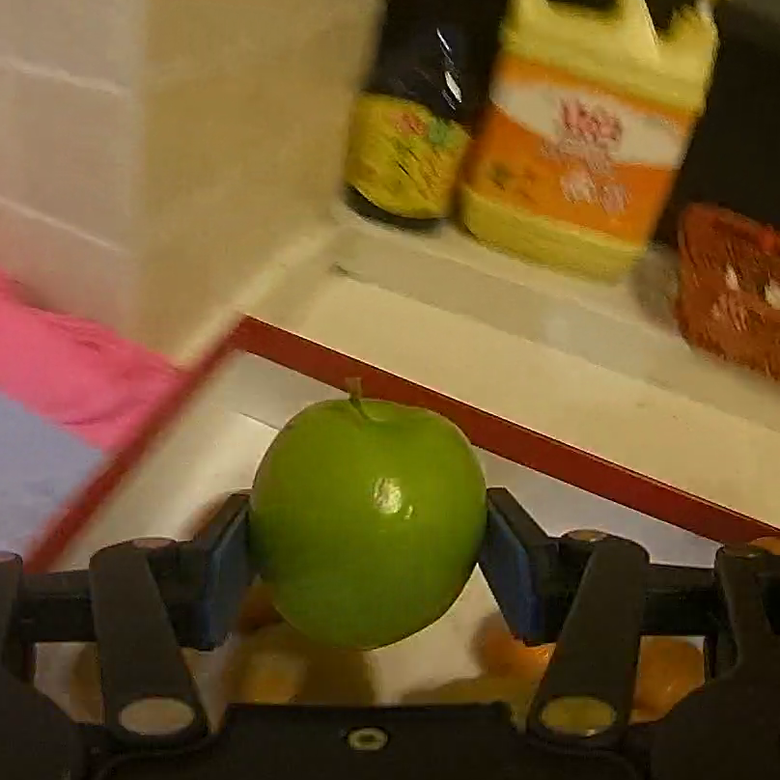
Question: Imagine the robot picked up the bottle at (424, 93) and placed it at the green apple at (365, 493). Would it have moved the object closer to the camera or farther from the camera?
Answer: closer

Question: Which direction on screen, down or up, brings the bottle at (424, 93) to the green apple at (365, 493)?
Answer: down

Question: Does the green apple at (365, 493) come in wider than 3 centimeters? (yes/no)
Answer: Yes

